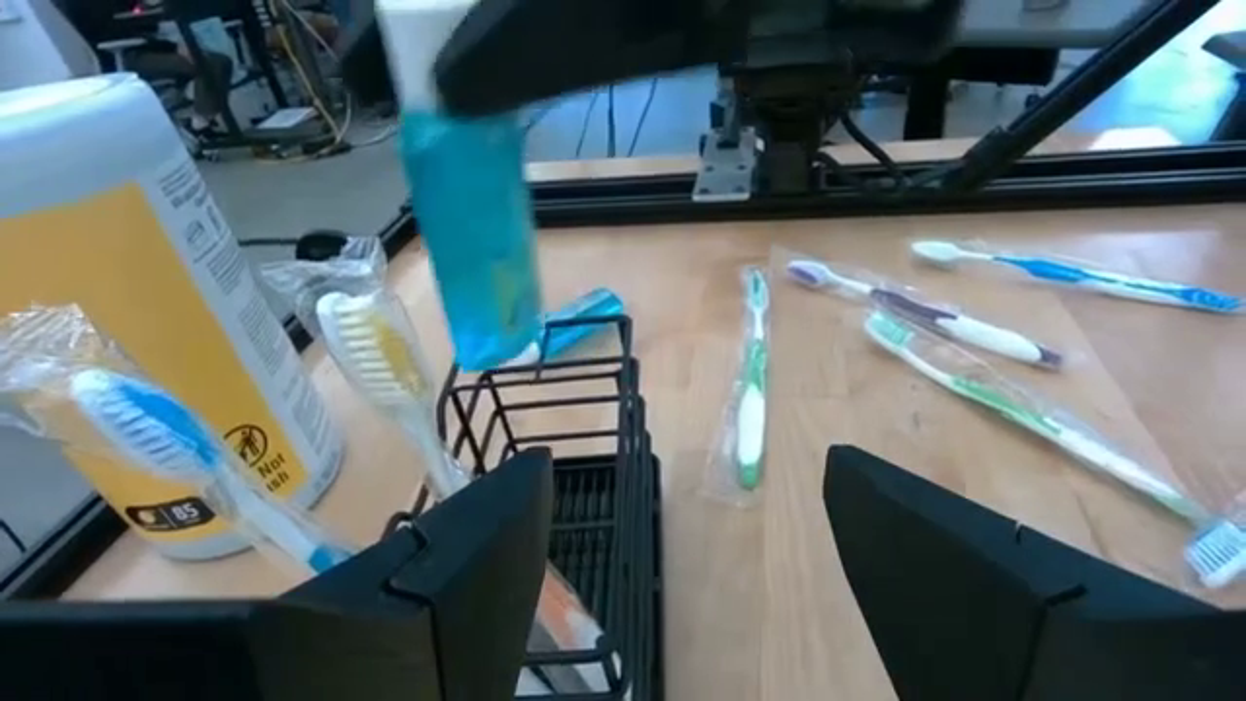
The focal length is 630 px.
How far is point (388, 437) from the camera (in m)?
0.383
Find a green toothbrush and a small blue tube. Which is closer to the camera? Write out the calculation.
Green toothbrush: pixel (892, 333), depth ~ 39.0 cm
Small blue tube: pixel (460, 152), depth ~ 13.1 cm
Compare the depths: 13.1 < 39.0
Answer: small blue tube
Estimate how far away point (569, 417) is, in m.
0.375
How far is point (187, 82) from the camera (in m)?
3.762
